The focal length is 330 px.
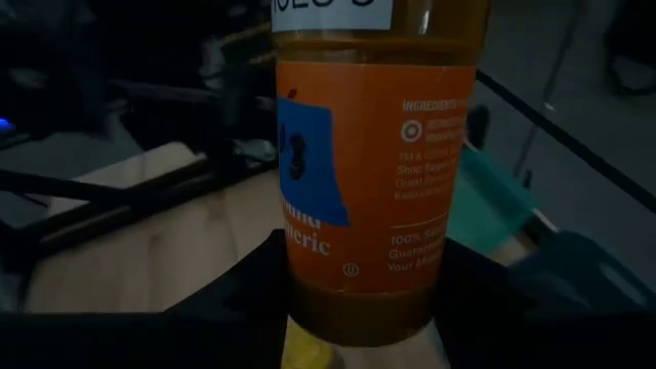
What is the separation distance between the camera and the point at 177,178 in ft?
2.04

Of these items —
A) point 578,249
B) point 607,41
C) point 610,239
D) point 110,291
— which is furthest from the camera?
point 607,41

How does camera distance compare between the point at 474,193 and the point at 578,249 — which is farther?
the point at 474,193

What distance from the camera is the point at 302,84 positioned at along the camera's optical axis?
68mm

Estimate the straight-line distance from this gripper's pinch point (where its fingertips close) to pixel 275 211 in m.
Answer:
0.45

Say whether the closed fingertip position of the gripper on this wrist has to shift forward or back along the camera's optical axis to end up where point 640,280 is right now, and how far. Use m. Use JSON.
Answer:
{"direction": "forward", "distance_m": 0.215}

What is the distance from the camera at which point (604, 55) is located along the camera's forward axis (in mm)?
1968

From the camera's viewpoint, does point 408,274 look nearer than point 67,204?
Yes

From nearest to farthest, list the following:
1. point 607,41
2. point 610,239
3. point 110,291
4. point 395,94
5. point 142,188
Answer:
point 395,94, point 110,291, point 142,188, point 610,239, point 607,41

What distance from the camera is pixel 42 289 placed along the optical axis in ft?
1.75

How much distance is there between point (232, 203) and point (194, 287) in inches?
6.00

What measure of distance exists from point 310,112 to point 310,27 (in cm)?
1.6

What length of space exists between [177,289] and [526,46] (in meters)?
2.48

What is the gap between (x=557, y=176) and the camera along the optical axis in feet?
4.91

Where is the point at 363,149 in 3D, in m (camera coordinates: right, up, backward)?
(0.007, 0.007, -0.067)

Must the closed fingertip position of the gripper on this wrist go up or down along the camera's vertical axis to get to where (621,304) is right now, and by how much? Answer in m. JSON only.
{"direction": "down", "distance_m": 0.105}

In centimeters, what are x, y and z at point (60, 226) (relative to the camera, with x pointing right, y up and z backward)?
(-48.9, -7.2, -60.0)

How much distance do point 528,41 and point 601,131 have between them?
0.90 metres

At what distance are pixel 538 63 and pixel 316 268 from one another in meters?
2.45

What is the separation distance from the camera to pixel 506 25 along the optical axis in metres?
2.37

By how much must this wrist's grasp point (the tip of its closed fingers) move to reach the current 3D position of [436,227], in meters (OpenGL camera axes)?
(0.014, 0.009, 0.031)

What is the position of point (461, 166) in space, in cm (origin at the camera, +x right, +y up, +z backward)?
(20.9, 3.2, -53.0)

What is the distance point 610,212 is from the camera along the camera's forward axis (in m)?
1.34

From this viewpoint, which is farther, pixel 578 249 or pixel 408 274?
pixel 578 249

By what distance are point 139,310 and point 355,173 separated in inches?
20.84

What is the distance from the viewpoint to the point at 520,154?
1613 mm

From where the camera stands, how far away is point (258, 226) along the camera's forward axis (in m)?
0.54
